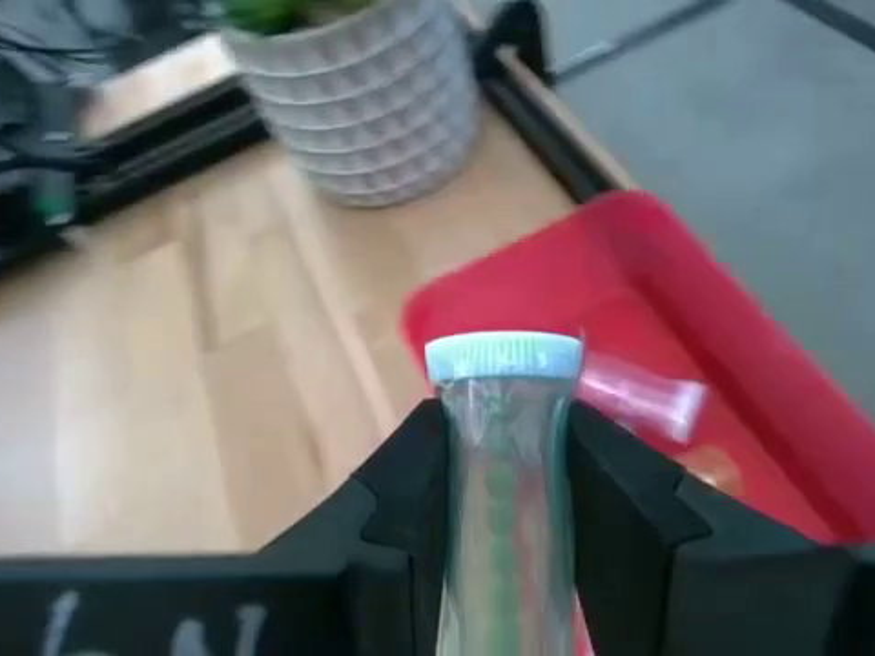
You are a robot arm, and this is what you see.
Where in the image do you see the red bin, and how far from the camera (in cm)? [728, 420], 25.3 cm
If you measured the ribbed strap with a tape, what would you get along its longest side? I can't tell, because I don't see any ribbed strap.
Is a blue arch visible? no
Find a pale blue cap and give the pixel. [505, 356]
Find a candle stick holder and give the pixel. I can't answer that: there isn't a candle stick holder in the photo.
